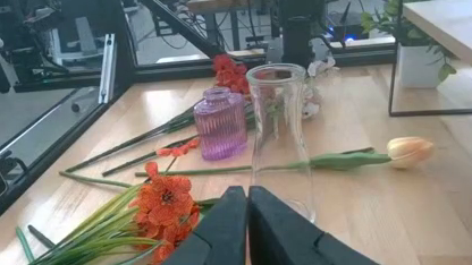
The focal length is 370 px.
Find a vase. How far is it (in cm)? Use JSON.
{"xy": [281, 171], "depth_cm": 30.5}
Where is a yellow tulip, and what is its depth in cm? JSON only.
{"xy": [411, 148], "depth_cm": 37.3}
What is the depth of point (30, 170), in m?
0.485
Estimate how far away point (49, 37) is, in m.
0.819
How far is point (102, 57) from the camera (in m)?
0.760
